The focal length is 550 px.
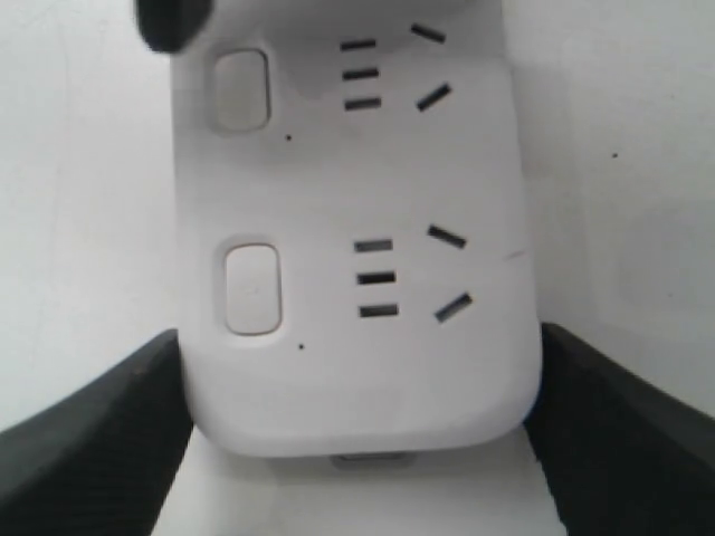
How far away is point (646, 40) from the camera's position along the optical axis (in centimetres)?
13.4

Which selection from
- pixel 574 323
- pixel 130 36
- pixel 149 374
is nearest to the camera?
pixel 149 374

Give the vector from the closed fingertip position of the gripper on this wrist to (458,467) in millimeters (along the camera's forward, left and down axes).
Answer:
(8, -22, 20)

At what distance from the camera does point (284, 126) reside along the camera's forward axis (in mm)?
109

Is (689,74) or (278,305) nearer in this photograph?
(278,305)

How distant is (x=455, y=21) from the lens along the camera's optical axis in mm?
109

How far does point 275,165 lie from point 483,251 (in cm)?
4.3

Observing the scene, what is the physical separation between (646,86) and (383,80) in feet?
0.225

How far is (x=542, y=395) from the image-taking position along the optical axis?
113 mm

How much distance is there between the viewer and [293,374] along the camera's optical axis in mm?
102

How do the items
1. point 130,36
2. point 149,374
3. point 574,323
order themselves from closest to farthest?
point 149,374 < point 574,323 < point 130,36

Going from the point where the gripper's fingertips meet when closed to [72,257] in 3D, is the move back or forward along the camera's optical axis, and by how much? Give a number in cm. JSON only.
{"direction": "forward", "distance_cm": 2.6}

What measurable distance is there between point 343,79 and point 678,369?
3.83 inches

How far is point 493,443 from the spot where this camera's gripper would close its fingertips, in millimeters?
34

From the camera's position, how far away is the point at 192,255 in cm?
10.8

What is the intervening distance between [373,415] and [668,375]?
0.071 m

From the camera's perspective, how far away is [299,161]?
0.353ft

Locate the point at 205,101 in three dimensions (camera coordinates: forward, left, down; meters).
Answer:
(0.112, 0.030, -0.029)

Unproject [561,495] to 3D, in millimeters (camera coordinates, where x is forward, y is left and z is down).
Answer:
(107, -40, 48)

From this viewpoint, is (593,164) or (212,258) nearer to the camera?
(212,258)

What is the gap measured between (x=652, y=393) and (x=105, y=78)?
0.483 feet

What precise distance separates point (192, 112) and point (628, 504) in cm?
10.3

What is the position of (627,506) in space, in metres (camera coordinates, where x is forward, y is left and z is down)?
(0.084, -0.041, 0.040)

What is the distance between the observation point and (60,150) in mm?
149

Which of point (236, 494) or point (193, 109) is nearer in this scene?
point (193, 109)

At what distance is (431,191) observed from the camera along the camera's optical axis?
0.104 metres

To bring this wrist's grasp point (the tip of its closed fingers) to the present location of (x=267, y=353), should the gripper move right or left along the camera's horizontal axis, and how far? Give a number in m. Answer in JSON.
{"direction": "left", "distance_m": 0.018}
